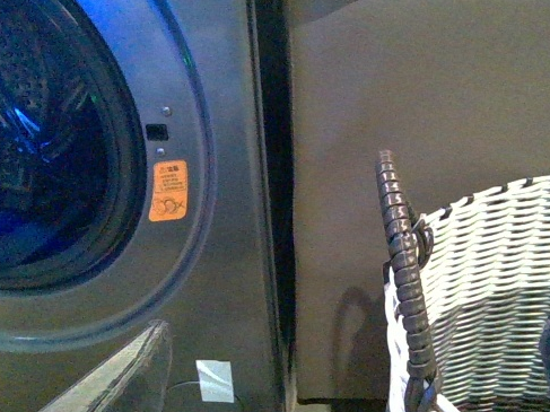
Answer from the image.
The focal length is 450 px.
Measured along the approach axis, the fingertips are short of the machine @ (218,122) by 294 mm.
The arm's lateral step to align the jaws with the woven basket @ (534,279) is 216 mm to the right.
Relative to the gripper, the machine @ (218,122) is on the left.
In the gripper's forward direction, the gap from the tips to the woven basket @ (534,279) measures 285 mm.
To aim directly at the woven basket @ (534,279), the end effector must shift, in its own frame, down.
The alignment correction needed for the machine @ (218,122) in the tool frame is 84 mm to the left and 41 mm down.
